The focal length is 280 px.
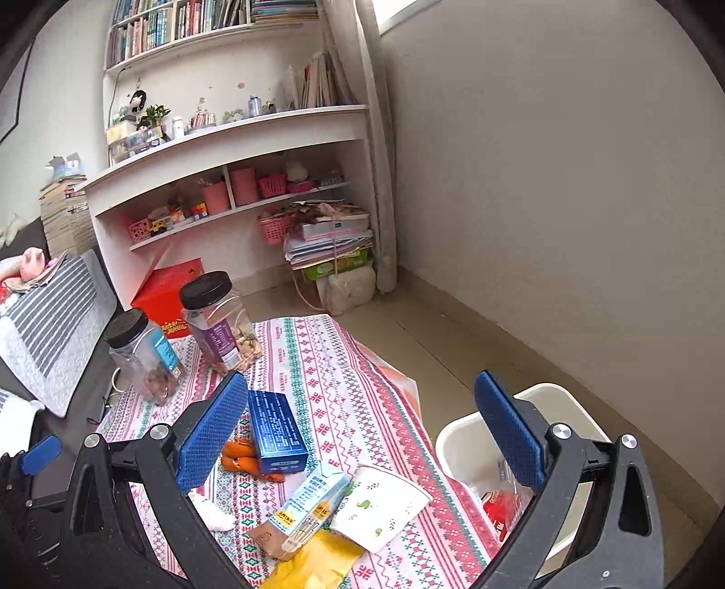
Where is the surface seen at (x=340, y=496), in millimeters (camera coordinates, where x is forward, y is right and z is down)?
(238, -24, 211)

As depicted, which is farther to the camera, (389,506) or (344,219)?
(344,219)

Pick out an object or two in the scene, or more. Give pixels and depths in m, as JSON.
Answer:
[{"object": "small drink carton", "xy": [304, 508], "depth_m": 0.199}, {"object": "paper cup", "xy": [379, 503], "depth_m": 0.202}, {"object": "white bin", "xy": [567, 408], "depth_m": 0.302}]

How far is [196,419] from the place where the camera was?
0.239 ft

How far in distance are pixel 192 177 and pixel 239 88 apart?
46.0 cm

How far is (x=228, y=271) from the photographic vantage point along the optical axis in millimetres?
1225

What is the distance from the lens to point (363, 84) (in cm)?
70.9

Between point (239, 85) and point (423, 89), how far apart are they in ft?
2.691

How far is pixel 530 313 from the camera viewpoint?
0.622 meters

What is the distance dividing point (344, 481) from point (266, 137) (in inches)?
34.20

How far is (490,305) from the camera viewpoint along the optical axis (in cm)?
75.7

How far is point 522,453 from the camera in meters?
0.065

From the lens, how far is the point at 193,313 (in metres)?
0.382

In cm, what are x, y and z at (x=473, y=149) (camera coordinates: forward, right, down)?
(62.8, 29.5, -39.0)

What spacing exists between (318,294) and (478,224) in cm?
65.9

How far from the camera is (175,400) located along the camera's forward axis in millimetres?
391

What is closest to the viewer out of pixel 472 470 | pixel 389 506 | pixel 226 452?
pixel 389 506

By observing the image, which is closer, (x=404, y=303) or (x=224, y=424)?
(x=224, y=424)
